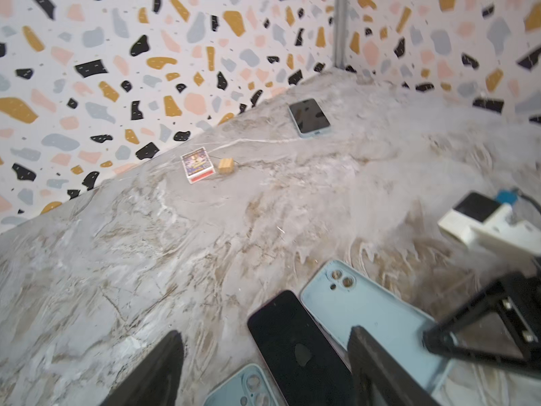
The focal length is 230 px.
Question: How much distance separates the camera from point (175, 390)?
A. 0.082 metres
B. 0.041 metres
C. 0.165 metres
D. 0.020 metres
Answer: A

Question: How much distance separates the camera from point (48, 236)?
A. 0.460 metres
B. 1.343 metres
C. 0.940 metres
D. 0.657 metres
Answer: A

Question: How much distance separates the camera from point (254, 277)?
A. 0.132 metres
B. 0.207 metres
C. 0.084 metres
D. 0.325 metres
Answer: D

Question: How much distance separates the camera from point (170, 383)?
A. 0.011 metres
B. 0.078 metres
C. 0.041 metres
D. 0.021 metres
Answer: B

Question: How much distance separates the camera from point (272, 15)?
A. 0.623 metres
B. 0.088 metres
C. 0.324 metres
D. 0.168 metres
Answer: A

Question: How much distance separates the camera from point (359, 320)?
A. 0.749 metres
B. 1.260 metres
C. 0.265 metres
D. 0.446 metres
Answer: C

